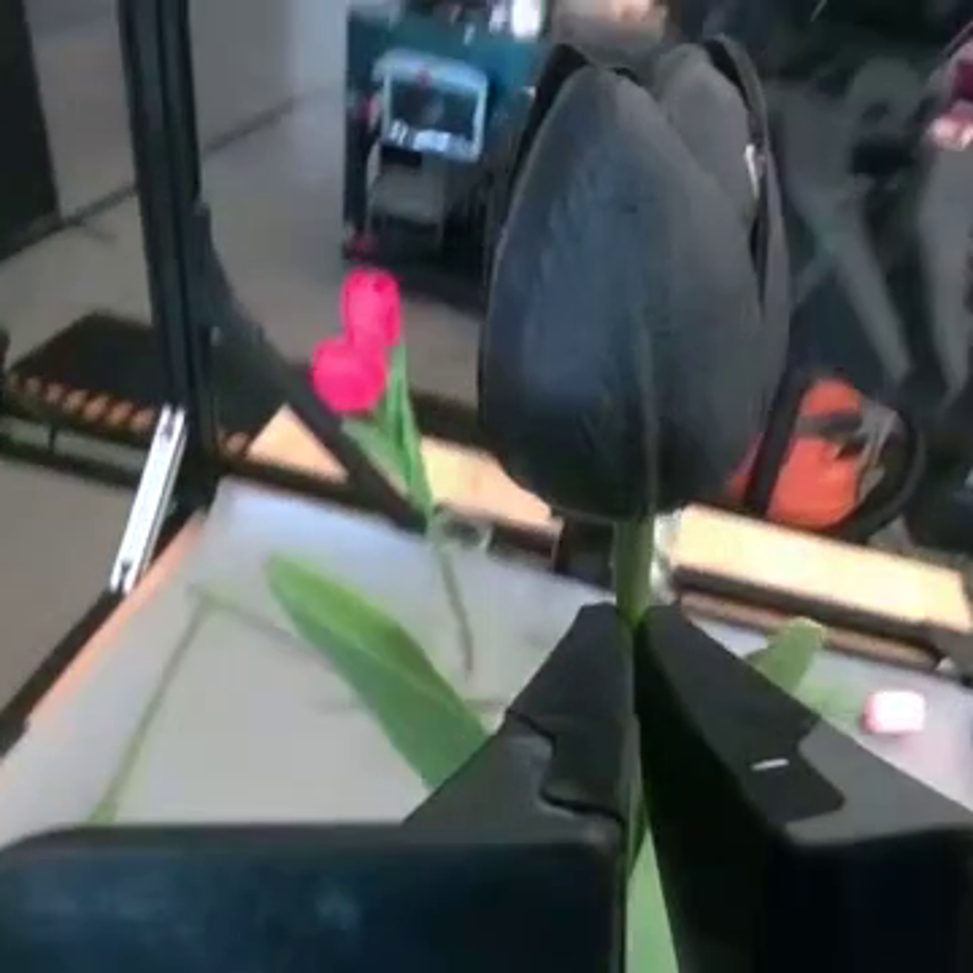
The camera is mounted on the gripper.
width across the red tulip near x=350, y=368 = 4 centimetres.
